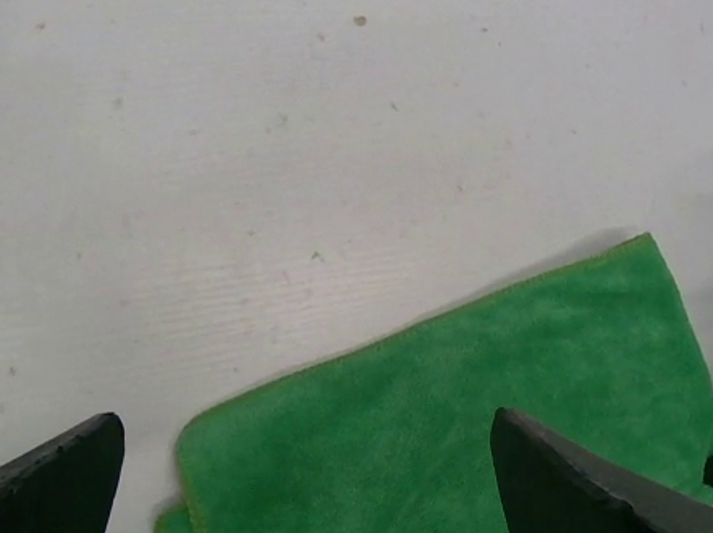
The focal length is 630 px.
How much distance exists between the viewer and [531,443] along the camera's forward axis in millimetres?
120

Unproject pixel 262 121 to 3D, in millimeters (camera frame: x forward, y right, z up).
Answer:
(306, -45, 68)

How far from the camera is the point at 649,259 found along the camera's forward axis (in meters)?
0.35

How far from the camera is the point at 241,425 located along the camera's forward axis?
269 millimetres

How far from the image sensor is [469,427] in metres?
0.30

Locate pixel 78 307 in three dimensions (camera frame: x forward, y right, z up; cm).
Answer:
(26.5, -11.9, -1.8)

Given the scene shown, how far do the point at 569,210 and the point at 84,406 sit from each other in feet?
0.87

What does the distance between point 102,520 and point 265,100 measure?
0.735 feet

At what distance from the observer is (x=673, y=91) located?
1.280 ft

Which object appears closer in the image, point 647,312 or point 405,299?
point 405,299

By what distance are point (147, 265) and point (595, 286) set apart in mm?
225

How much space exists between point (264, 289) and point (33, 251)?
0.10 metres

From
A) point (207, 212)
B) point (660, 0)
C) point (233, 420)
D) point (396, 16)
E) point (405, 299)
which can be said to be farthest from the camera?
point (660, 0)

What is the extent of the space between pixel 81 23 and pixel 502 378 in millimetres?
255

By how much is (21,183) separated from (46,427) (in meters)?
0.10

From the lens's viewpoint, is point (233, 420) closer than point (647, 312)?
Yes

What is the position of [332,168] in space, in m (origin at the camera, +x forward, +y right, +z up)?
(0.313, -0.012, 0.047)

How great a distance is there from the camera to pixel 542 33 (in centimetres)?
36.6

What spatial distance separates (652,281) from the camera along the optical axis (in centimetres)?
34.5

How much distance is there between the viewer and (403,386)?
29.0 cm

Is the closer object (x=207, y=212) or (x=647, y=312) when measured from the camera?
(x=207, y=212)

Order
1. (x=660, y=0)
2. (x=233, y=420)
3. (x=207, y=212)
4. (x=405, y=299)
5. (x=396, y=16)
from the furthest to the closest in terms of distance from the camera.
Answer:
1. (x=660, y=0)
2. (x=396, y=16)
3. (x=405, y=299)
4. (x=207, y=212)
5. (x=233, y=420)

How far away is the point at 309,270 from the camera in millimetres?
300
